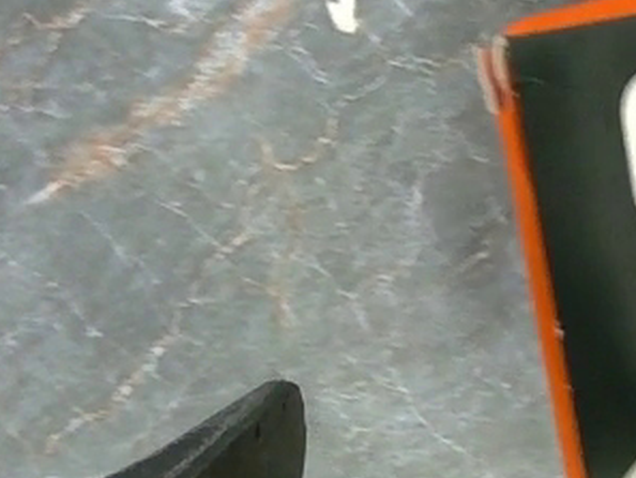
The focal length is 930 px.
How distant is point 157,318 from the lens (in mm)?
250

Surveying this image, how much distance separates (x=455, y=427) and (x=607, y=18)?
11.5 centimetres

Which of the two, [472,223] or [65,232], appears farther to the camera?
[65,232]

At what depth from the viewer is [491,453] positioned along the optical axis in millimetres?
215

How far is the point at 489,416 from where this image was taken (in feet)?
0.698

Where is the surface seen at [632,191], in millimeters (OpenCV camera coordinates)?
(47, -7, 135)

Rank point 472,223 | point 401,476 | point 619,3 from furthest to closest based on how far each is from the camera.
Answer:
1. point 401,476
2. point 472,223
3. point 619,3

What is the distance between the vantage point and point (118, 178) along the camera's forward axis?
0.246 m

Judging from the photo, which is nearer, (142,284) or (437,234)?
(437,234)

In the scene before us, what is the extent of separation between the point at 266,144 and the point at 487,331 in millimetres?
67

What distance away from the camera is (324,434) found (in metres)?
0.234

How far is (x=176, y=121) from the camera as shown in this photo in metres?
0.235

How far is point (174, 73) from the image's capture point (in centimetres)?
23.3

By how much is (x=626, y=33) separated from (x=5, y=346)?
20.0 centimetres

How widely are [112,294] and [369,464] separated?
7.9 cm

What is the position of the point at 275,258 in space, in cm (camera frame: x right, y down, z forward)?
(-0.9, 0.5, 23.0)

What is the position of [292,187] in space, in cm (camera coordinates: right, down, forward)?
(-0.5, -1.2, 22.4)

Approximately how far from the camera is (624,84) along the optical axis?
13.3 cm

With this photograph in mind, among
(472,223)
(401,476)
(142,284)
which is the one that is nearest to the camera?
(472,223)

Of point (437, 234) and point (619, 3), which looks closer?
point (619, 3)

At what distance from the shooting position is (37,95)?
25.2cm

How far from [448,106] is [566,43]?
2.65 inches

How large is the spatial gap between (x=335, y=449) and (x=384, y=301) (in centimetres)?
4.2
